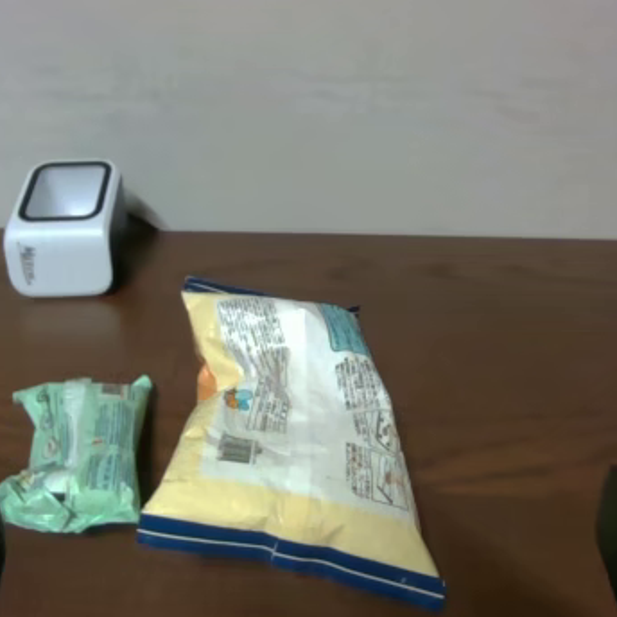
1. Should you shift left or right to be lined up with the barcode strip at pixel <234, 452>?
Left.
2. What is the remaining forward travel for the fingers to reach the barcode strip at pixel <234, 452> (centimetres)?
14.1 centimetres.
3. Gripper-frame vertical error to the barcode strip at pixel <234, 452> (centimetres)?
9.2 centimetres down.
